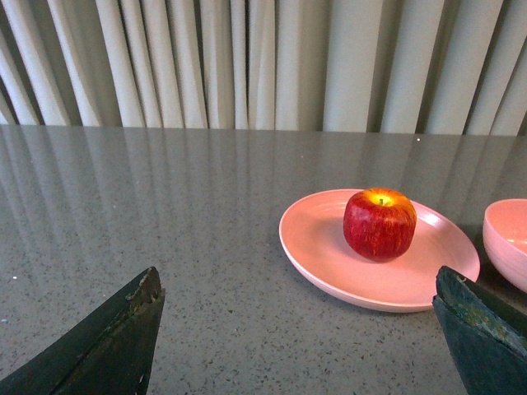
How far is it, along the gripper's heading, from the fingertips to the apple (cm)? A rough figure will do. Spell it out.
Seventeen centimetres

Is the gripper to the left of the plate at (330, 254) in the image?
Yes

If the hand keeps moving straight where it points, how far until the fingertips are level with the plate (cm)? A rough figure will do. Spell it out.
Twenty centimetres

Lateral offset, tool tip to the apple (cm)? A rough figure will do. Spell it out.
Right ten centimetres

